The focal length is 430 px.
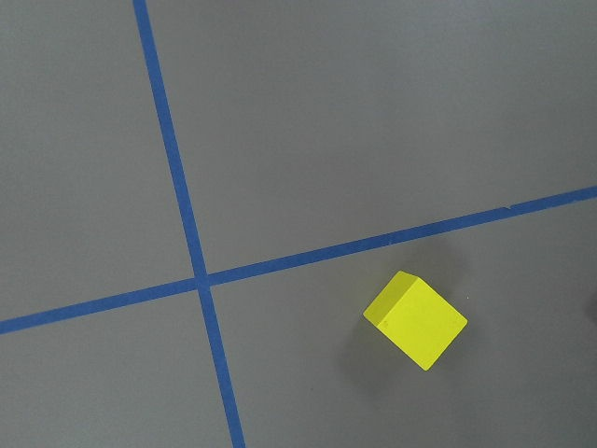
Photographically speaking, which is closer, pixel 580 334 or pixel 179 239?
pixel 179 239

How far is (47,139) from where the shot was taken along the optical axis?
341mm

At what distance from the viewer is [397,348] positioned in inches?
14.47

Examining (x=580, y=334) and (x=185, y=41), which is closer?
(x=185, y=41)

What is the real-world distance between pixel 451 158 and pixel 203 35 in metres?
0.23

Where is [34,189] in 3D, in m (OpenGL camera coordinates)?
(-0.208, 0.028, -0.341)

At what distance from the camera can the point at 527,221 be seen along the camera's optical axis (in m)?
0.38

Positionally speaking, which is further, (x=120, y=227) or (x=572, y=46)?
(x=572, y=46)

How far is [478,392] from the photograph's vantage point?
0.37m

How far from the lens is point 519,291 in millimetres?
376

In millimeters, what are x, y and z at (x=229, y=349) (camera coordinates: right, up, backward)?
(-57, -101, -355)

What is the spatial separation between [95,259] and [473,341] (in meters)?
0.32

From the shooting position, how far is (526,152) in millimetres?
374

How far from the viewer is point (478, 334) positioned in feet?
1.22

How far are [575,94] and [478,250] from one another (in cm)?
16.2

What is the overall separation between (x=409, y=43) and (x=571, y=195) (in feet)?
0.64

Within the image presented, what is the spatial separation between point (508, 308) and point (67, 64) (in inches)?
16.40

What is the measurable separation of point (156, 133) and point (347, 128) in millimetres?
156

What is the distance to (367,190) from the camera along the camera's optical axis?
1.191ft

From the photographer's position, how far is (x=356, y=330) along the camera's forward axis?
364 millimetres

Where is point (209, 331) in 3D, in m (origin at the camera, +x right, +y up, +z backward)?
(-0.073, -0.086, -0.354)
